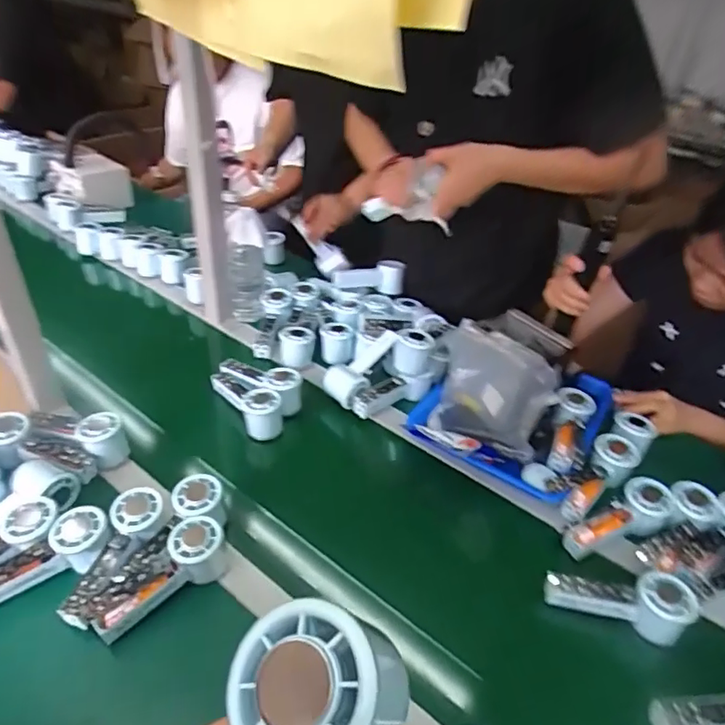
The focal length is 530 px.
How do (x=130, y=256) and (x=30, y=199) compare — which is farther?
(x=30, y=199)

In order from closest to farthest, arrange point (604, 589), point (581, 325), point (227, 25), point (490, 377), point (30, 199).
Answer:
point (227, 25), point (604, 589), point (490, 377), point (581, 325), point (30, 199)

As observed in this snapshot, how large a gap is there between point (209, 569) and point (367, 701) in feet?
1.524

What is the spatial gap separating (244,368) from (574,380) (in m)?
0.554

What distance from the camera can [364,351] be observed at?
2.938 ft

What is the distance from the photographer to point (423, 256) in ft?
3.516

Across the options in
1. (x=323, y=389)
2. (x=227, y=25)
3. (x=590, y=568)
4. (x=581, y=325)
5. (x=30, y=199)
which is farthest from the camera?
(x=30, y=199)

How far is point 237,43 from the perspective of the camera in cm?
49.1

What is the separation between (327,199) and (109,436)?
2.103 ft

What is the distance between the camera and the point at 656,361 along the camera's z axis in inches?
41.70

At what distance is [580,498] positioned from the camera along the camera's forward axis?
0.718 metres

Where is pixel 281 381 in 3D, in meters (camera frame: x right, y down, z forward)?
(-0.125, 0.029, 0.824)

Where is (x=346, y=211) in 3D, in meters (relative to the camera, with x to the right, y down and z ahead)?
(-0.033, -0.309, 1.096)

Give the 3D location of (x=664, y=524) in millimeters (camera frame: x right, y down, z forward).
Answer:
(384, 207, 681)

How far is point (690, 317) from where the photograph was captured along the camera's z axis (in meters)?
0.982

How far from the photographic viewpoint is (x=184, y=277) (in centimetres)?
106.6

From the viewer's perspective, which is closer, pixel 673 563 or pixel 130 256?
pixel 673 563

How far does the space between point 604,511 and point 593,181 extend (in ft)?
1.532

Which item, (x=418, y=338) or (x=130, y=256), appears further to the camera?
(x=130, y=256)

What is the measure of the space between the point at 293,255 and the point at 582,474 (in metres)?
0.778

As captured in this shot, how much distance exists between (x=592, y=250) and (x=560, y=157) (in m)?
0.144

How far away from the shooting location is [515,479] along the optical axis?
0.751 meters

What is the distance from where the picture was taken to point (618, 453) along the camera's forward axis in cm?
76.0
